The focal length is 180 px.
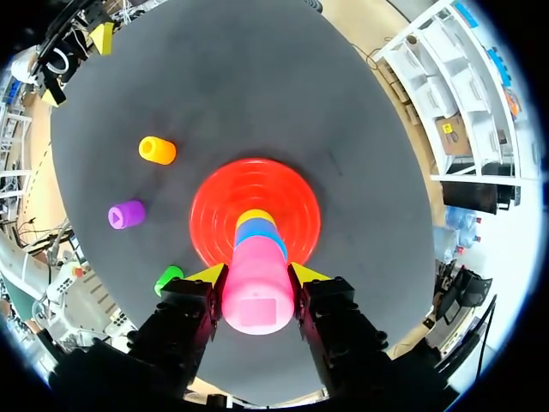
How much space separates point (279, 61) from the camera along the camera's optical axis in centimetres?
21.4

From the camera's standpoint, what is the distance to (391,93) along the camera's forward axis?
37.77 inches

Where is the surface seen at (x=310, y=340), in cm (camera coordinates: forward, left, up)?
(5.9, -2.0, -6.0)

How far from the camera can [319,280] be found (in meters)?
0.086

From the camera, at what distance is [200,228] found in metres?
0.213

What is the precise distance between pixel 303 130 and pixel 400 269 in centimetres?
31.8

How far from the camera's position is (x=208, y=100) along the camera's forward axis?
0.217m

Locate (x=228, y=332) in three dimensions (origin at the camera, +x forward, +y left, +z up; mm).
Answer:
(253, 63, -232)

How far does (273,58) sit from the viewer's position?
0.213m

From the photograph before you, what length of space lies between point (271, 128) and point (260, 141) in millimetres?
23

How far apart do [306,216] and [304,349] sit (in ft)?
0.933

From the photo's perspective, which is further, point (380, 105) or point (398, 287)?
point (398, 287)

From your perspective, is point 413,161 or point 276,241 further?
point 413,161

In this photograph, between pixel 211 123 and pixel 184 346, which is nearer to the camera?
pixel 184 346

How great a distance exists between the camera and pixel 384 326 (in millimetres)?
280

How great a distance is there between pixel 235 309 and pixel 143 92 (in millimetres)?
319

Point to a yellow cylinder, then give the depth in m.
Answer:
(256, 214), 0.199 m

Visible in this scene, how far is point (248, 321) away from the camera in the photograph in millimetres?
77
